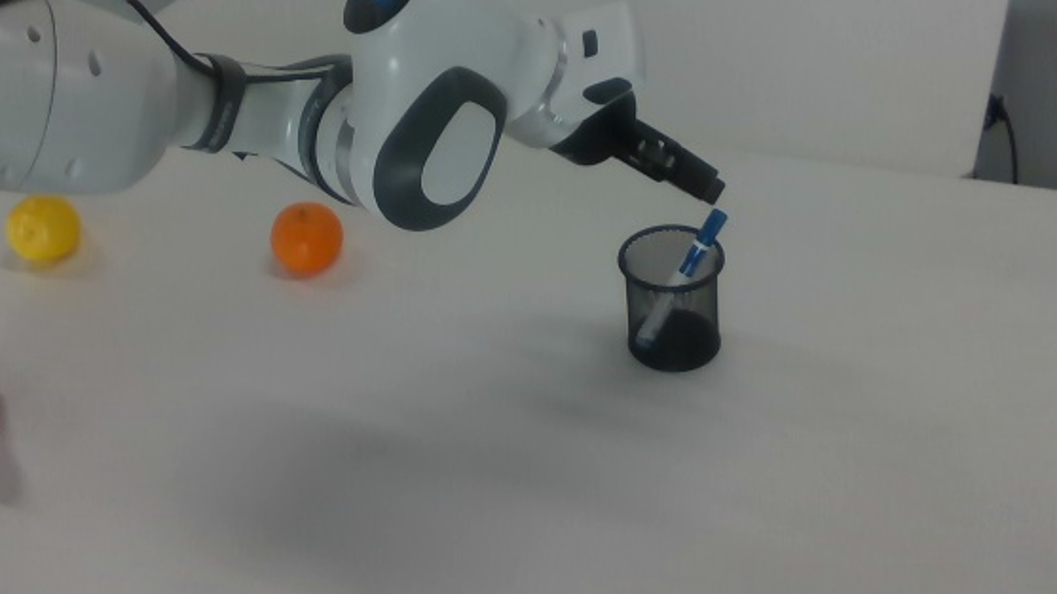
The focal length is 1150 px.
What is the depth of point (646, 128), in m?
0.888
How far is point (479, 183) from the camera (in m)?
0.766
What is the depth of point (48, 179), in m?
0.602
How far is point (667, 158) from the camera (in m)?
0.851
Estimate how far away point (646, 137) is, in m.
0.865
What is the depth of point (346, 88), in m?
0.788
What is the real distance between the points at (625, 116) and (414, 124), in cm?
19.3
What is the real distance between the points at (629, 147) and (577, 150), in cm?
4.1
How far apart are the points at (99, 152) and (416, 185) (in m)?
0.209
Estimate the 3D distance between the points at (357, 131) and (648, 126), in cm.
25.5
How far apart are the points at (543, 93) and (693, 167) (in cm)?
14.9
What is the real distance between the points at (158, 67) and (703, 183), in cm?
44.1
